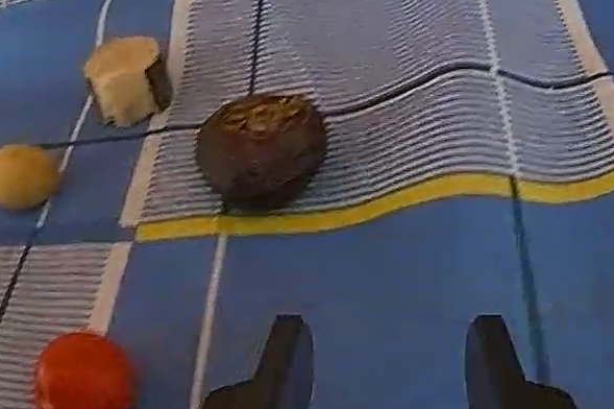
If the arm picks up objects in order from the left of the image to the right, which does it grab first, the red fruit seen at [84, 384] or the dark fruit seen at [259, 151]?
the red fruit
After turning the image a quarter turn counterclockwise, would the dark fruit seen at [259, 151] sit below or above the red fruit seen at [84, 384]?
above
